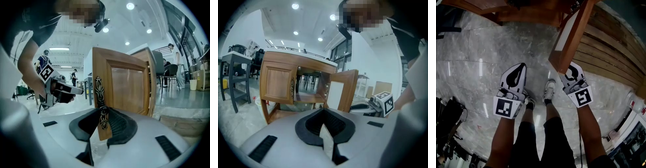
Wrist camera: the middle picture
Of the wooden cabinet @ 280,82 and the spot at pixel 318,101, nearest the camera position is the wooden cabinet @ 280,82.
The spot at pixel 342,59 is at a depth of 145.0 inches.
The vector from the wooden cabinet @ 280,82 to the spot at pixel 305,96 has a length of 10.4 inches.
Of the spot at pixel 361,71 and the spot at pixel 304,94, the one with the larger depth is the spot at pixel 361,71.
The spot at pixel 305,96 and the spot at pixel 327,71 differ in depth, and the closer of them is the spot at pixel 327,71.
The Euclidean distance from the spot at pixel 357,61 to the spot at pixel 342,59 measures 68.8 inches.
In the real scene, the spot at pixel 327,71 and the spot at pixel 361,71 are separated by 95.1 inches, point to point.
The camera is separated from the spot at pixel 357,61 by 85.5 inches.
